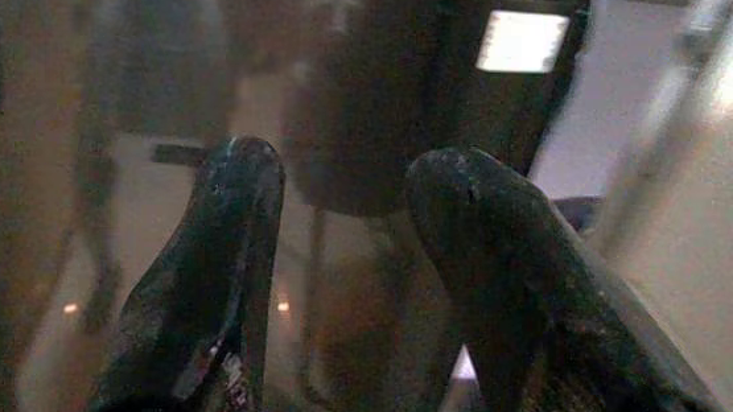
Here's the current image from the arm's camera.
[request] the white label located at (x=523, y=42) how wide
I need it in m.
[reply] Approx. 0.042 m
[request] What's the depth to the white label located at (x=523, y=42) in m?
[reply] Approx. 0.388 m
